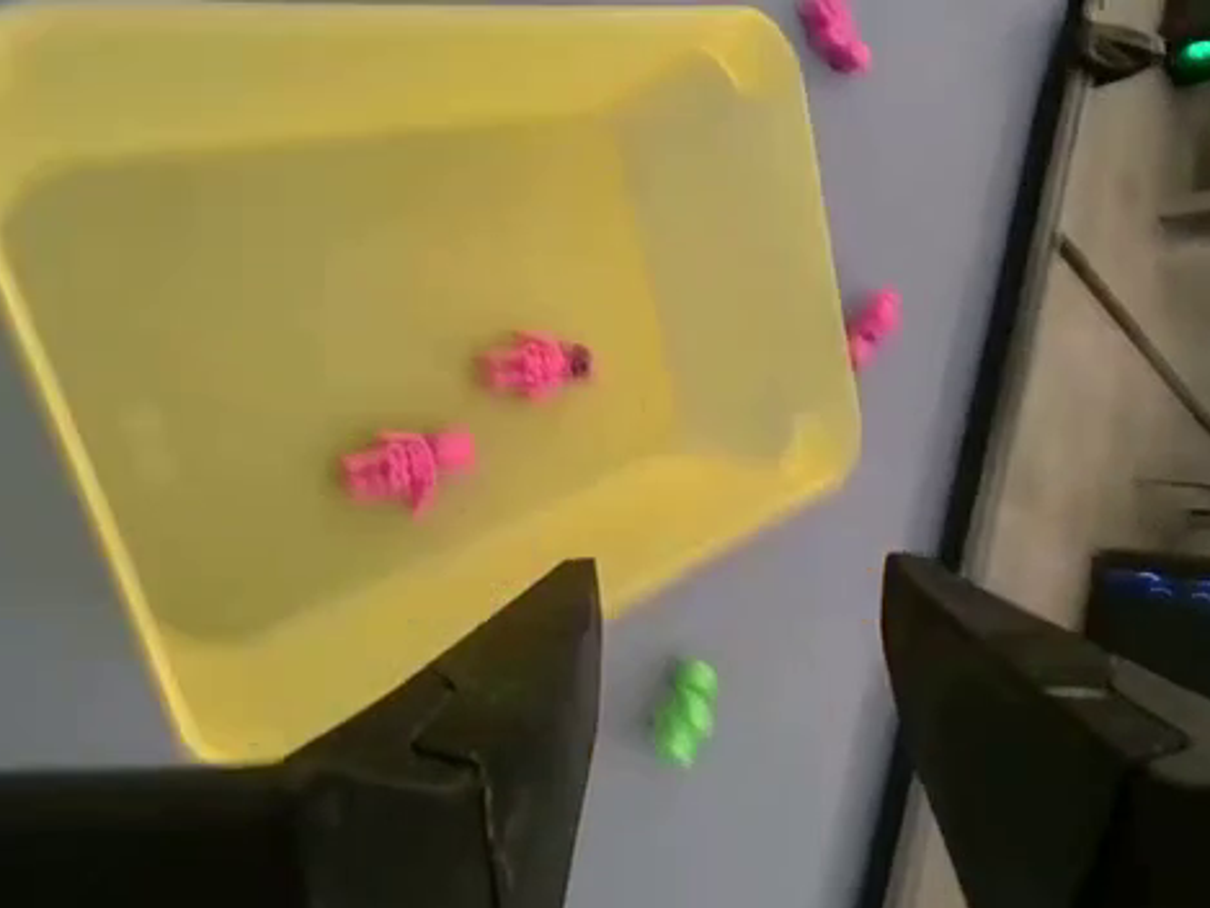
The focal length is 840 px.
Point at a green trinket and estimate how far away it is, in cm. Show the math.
Location: (687, 710)
Edge pixels: (668, 763), (708, 664)
Size in the image = √((708 - 668)² + (763 - 664)²) = 107 px
Physical size ≈ 3.5 cm
Distance from the camera = focal length × physical size / size in the image = 840 × 3.5 / 107 = 27.5 cm
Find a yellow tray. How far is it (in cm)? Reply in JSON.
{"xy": [218, 285], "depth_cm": 18.9}
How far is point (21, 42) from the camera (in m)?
0.115
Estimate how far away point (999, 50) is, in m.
0.424
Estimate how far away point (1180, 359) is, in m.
3.126
